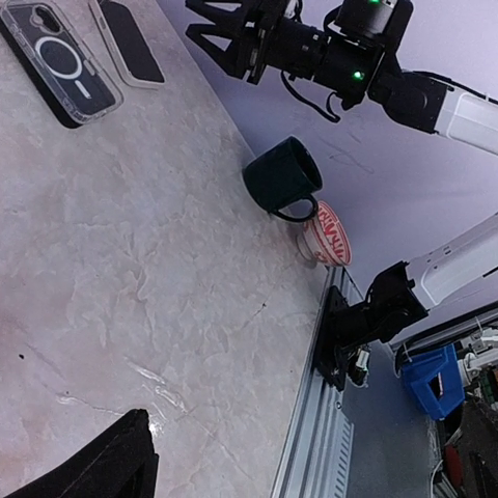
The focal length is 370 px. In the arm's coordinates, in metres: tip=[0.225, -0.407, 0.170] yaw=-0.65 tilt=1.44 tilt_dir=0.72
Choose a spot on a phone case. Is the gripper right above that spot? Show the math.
Phone case: at (76, 87)
Going straight down, the gripper lands at: (65, 465)
Error right in the picture ≈ -0.148 m (measured parallel to the ground, though from here the point appears right of the landing spot)
Error up in the picture ≈ 0.253 m
Picture right, in the arm's axes = (cos(yaw), sin(yaw)) = (cos(-0.65), sin(-0.65)) = (0.796, -0.605)
Picture up, in the arm's axes = (-sin(yaw), cos(yaw)) = (0.605, 0.796)
Move = error right * picture right + error up * picture up = -0.148 * (0.796, -0.605) + 0.253 * (0.605, 0.796) = (0.035, 0.291) m
Target = tip + move = (0.225, -0.407) + (0.035, 0.291) = (0.260, -0.116) m
Distance to move = sqrt(0.035^2 + 0.291^2) = 0.293 m
Lined up (within 0.02 m)? 0.293 >= 0.02, so no
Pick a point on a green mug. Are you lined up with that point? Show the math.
Green mug: at (283, 176)
Going straight down, the gripper lands at: (65, 465)
Error right in the picture ≈ 0.103 m
Error up in the picture ≈ 0.408 m
Picture right, in the arm's axes = (cos(yaw), sin(yaw)) = (cos(-0.65), sin(-0.65)) = (0.796, -0.605)
Picture up, in the arm's axes = (-sin(yaw), cos(yaw)) = (0.605, 0.796)
Move = error right * picture right + error up * picture up = 0.103 * (0.796, -0.605) + 0.408 * (0.605, 0.796) = (0.329, 0.262) m
Target = tip + move = (0.225, -0.407) + (0.329, 0.262) = (0.554, -0.145) m
Distance to move = sqrt(0.329^2 + 0.262^2) = 0.421 m
Lined up (within 0.02 m)? 0.421 >= 0.02, so no
